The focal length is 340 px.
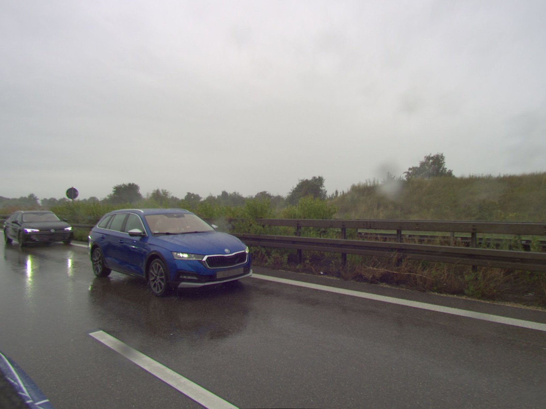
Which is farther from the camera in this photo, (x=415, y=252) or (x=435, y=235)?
(x=435, y=235)

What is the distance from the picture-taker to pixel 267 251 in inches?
368

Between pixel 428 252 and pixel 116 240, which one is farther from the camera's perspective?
pixel 116 240

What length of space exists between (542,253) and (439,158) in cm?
7223

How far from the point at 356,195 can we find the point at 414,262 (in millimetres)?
30662

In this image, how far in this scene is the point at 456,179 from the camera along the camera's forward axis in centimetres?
3571

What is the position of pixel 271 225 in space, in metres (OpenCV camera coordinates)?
(-0.04, 0.54, 9.14)

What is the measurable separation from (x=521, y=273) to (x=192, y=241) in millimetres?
6544

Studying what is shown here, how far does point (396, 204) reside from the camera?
1339 inches

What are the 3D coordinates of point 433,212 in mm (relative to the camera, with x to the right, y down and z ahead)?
(14481, 657, 30212)

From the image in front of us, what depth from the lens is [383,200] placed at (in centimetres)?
3671

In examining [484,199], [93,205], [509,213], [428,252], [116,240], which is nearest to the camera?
[428,252]

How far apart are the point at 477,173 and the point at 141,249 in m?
36.4

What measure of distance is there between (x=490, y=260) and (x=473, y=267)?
0.96 meters

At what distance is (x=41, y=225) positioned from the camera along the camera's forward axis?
47.7 ft

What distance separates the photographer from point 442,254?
6.07m

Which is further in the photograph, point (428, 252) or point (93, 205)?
point (93, 205)

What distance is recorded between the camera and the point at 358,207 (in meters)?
36.9

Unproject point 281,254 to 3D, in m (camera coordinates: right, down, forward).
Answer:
(0.24, 1.28, 8.91)

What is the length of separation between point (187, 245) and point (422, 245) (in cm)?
512

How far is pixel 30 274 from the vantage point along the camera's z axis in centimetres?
816

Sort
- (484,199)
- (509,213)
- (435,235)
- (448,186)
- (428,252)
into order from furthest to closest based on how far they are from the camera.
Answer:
1. (448,186)
2. (484,199)
3. (509,213)
4. (435,235)
5. (428,252)

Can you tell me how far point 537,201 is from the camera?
26487mm
